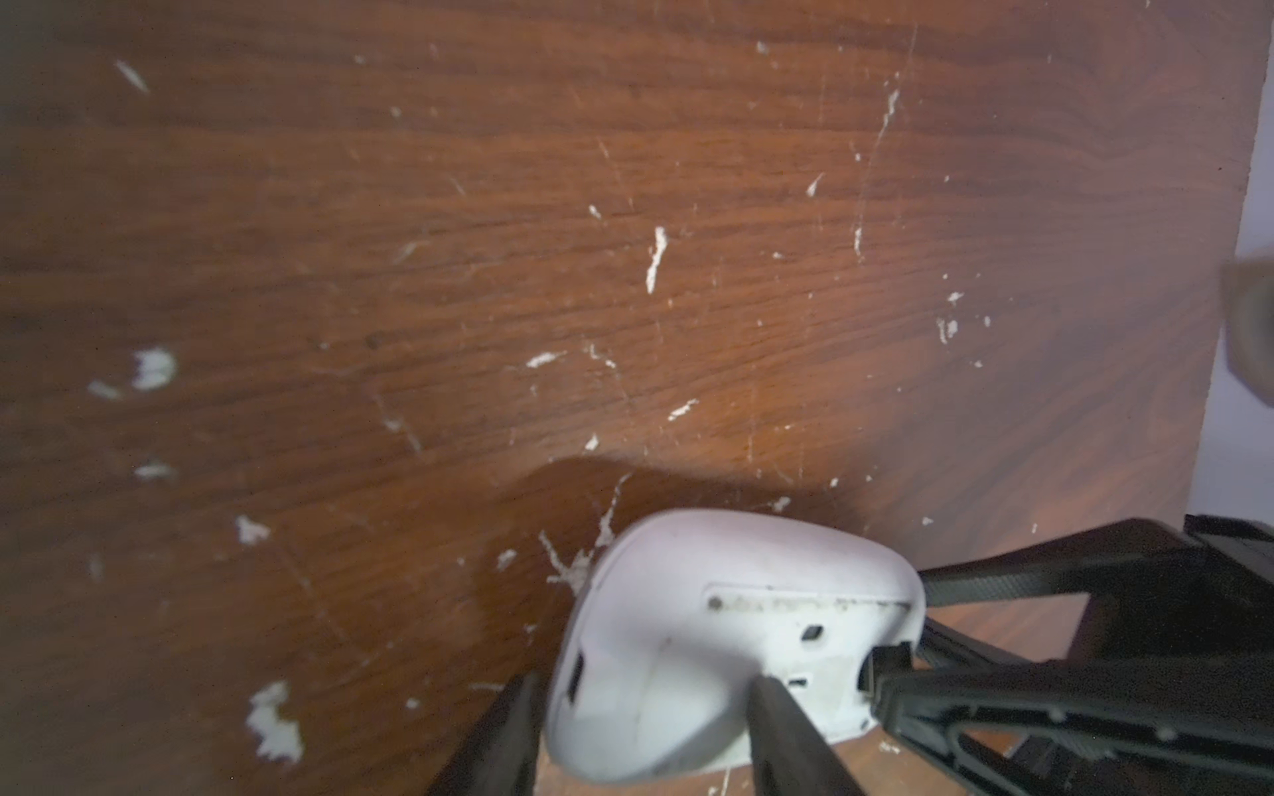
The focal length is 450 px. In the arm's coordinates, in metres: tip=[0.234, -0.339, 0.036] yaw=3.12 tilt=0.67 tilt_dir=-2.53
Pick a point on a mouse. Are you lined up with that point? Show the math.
Mouse: pixel (688, 621)
Spot straight below the gripper: (637, 673)
Gap right in the picture ~ 0.005 m
Gap up in the picture ~ 0.013 m
Picture right, in the arm's axes = (cos(yaw), sin(yaw)) = (cos(3.12), sin(3.12)) = (-1.000, 0.022)
Picture up, in the arm's axes = (-sin(yaw), cos(yaw)) = (-0.022, -1.000)
Move = gap right * picture right + gap up * picture up = 0.005 * (-1.000, 0.022) + 0.013 * (-0.022, -1.000) = (-0.005, -0.013) m
Goal = tip + move = (0.234, -0.339) + (-0.005, -0.013) = (0.229, -0.352) m
Length of the move = sqrt((-0.005)**2 + (-0.013)**2) = 0.014 m
Lined up (within 0.02 m)? 0.014 < 0.02, so yes
